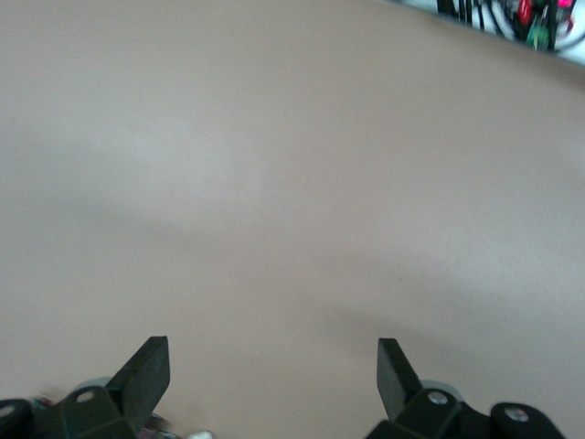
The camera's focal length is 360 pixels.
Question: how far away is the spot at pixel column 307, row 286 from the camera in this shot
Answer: around 43.3 cm

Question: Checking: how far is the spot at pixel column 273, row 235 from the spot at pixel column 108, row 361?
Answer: around 26.4 cm

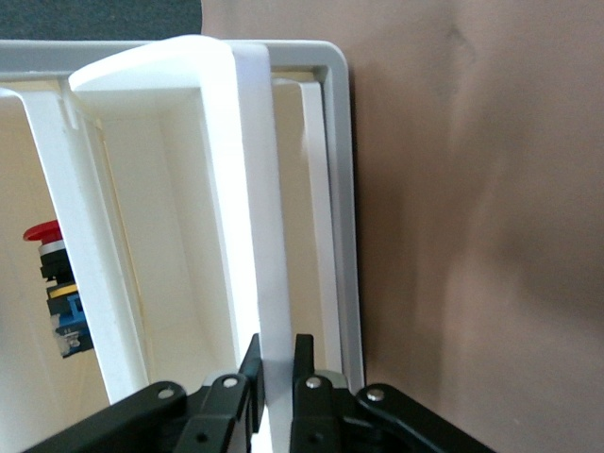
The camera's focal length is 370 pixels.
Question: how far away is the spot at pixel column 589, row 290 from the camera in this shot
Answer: around 11.9 cm

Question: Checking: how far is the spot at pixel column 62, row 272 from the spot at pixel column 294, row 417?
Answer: around 17.0 cm

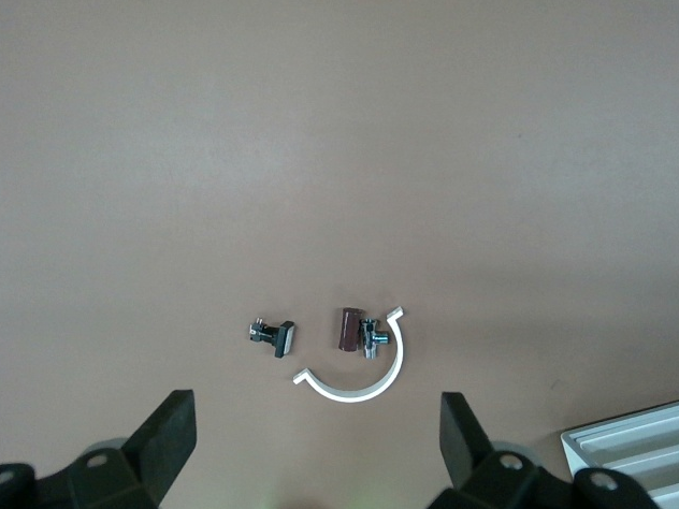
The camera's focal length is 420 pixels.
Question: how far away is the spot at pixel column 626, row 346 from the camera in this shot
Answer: around 63.0 cm

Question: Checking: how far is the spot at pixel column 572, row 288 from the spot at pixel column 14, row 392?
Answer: around 89.9 cm

